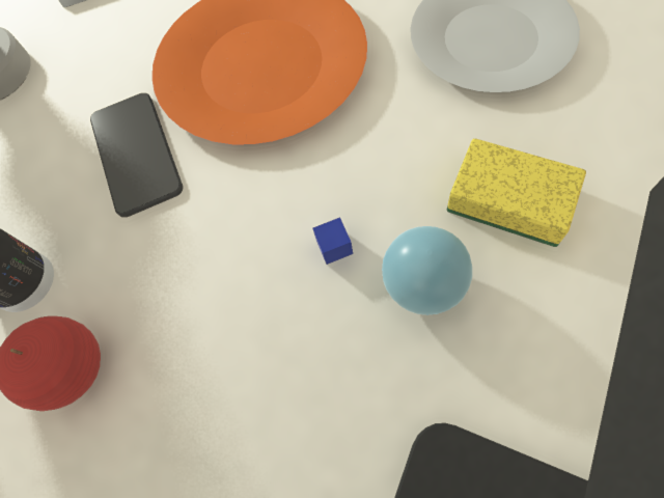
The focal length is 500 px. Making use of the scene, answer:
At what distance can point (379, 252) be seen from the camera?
45.5 cm

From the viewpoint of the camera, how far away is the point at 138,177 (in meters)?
0.508

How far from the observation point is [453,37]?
54.5cm

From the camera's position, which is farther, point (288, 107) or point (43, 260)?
point (288, 107)

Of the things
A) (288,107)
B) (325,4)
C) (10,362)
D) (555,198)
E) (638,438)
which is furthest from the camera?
(325,4)

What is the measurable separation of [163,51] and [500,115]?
1.243 ft

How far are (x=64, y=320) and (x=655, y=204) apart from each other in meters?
0.429

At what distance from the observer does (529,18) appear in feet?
1.787

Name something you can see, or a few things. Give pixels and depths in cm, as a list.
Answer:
- ball (426, 270): 36.9 cm
- plate (258, 66): 55.8 cm
- block (333, 241): 43.4 cm
- phone (135, 155): 52.0 cm

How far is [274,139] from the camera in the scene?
496mm

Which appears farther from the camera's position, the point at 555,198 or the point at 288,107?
the point at 288,107

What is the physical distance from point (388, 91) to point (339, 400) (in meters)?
0.322

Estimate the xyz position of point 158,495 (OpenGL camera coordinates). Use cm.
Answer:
(-13.7, -19.4, -39.0)

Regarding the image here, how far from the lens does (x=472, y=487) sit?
1.183 feet

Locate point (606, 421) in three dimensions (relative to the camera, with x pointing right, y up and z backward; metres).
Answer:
(0.136, -0.086, -0.246)

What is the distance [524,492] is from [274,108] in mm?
420

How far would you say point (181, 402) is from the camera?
418 mm

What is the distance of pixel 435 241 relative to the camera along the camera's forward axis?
0.377m
